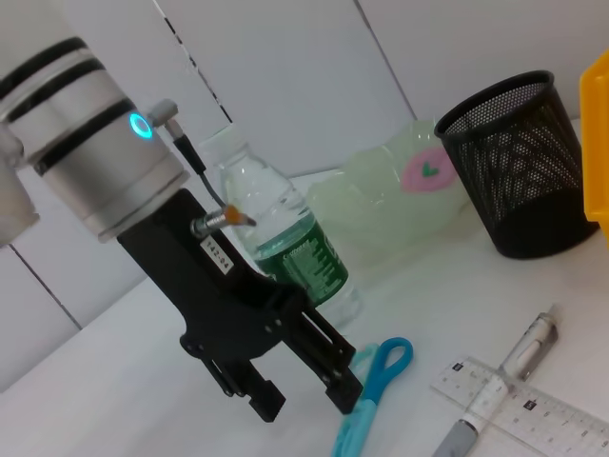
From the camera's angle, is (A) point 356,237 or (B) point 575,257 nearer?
(B) point 575,257

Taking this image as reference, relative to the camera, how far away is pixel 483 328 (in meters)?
0.36

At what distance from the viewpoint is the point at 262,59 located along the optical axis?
84.8 centimetres

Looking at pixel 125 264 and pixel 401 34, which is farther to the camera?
pixel 125 264

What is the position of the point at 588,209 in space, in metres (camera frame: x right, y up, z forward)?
(0.139, 0.010, 0.290)

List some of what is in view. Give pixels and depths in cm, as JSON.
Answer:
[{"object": "pink peach", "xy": [425, 169], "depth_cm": 53.1}, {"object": "scissors", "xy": [373, 395], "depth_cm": 35.2}, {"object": "pale green fruit plate", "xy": [381, 206], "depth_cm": 61.2}, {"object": "pen", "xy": [500, 386], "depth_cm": 29.4}]

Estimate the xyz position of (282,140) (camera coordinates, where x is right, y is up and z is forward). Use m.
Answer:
(-0.047, 0.147, 0.945)

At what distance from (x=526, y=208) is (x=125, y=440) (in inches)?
14.51

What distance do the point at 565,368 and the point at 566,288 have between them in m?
0.07

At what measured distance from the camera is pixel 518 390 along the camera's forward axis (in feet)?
0.94

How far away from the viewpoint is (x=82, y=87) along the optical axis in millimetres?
272

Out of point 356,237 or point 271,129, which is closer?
point 356,237

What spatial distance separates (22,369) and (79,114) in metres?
0.70

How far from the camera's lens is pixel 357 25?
683 millimetres

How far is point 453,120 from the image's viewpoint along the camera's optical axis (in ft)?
1.37

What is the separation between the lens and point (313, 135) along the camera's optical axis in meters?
0.88

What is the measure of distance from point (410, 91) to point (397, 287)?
1.035 ft

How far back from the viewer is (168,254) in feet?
0.97
